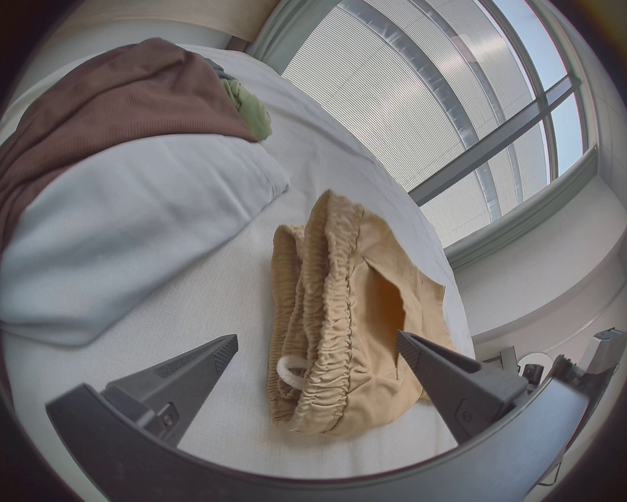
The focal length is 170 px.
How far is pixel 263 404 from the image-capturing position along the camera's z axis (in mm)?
86

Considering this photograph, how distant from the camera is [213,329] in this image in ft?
0.31

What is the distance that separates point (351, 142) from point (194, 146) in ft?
2.33

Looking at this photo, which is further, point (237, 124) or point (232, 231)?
point (237, 124)

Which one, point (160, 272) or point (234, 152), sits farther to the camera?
point (234, 152)

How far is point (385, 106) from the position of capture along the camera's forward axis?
2.689 feet

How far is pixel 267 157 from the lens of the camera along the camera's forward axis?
17.7cm

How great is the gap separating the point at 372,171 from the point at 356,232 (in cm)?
58.2

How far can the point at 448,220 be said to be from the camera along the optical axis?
1.30 metres

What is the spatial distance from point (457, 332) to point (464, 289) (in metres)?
1.50

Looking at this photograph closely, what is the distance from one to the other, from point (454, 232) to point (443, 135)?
36.75 inches

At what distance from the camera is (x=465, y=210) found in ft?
3.89

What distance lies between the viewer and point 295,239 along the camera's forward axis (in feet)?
0.42

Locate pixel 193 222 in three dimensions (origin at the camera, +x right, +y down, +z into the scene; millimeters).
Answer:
(-81, -20, 99)

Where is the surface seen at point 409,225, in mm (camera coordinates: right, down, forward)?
(351, -94, 565)

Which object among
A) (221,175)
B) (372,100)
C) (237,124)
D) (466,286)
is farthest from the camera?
(466,286)

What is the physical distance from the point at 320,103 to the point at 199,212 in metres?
1.18

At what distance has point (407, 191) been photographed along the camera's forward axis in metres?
1.29

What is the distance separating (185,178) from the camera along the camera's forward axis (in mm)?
93

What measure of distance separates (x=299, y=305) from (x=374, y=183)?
0.52 metres

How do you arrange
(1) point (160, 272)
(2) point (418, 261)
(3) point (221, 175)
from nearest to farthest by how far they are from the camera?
(1) point (160, 272) → (3) point (221, 175) → (2) point (418, 261)

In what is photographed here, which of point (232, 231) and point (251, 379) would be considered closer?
point (251, 379)

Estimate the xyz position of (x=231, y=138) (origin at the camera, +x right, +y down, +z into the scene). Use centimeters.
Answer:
(-8.1, -11.2, 13.9)
